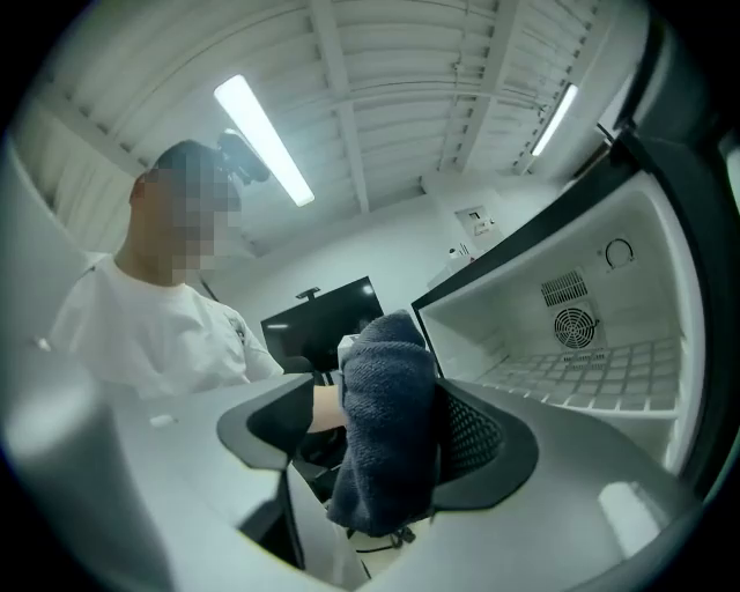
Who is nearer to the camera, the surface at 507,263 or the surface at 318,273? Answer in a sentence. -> In the depth comparison of the surface at 507,263 and the surface at 318,273, the closer one is the surface at 507,263.
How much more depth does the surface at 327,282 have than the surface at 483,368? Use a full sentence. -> The depth of the surface at 327,282 minus the depth of the surface at 483,368 comes out to 173.9 centimeters.
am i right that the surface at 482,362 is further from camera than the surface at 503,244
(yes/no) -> Yes
